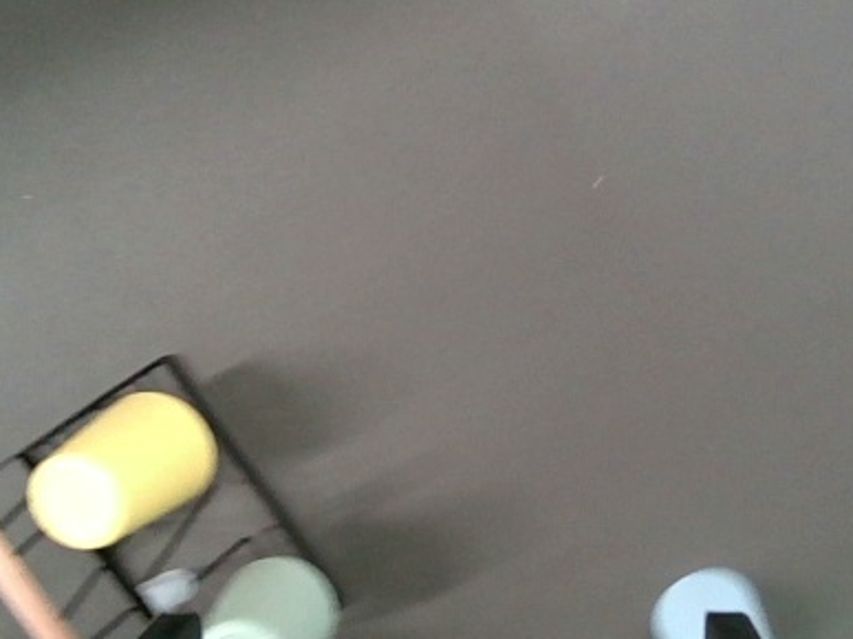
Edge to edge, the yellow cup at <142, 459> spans 67 mm.
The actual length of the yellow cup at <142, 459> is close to 109 mm.
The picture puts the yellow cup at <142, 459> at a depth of 480 mm.
